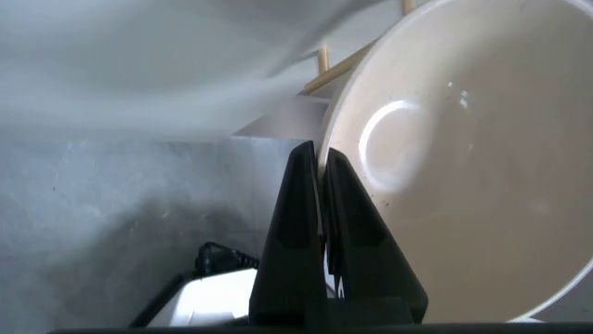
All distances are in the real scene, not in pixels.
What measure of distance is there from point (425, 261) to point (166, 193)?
0.69 m

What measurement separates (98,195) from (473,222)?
0.73 m

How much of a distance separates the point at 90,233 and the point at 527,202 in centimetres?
76.7

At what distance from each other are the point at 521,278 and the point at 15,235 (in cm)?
80.7

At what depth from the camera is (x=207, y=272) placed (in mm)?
552

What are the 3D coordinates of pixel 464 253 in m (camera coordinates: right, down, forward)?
(0.100, 0.051, 0.178)

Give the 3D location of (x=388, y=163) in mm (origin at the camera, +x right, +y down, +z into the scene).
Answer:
(55, -2, 184)

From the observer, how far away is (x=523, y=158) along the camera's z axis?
0.18 meters

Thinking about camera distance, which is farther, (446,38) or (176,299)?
(176,299)

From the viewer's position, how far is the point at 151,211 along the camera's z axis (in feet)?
2.36

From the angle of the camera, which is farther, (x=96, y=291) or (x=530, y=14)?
(x=96, y=291)

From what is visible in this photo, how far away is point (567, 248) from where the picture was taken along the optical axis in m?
0.16

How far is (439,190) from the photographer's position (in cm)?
19.1

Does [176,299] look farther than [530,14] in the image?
Yes

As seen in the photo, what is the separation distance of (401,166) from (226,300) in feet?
1.58

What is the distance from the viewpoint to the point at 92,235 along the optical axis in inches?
25.87

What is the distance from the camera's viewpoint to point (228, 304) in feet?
1.82

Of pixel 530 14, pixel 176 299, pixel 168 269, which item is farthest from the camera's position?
pixel 168 269

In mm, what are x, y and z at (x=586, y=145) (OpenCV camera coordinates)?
(154, -11, 160)

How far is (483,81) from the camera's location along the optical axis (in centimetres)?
17.3

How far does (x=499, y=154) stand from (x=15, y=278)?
0.82 metres

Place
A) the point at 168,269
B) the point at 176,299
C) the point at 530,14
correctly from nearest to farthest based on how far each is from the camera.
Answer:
the point at 530,14 → the point at 176,299 → the point at 168,269

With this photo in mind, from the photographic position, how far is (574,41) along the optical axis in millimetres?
142
